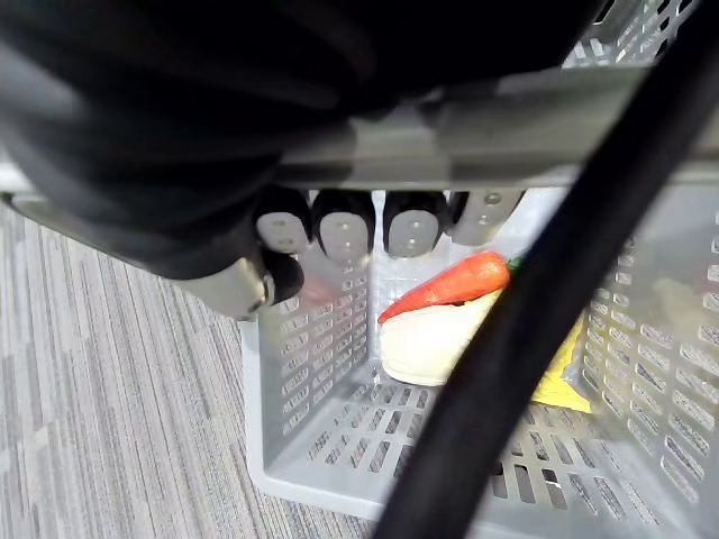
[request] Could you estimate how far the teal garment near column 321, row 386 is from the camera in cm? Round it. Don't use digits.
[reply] not in view
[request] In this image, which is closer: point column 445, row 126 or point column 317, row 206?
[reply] point column 445, row 126
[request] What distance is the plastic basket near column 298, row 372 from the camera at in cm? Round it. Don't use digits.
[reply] twenty-five centimetres
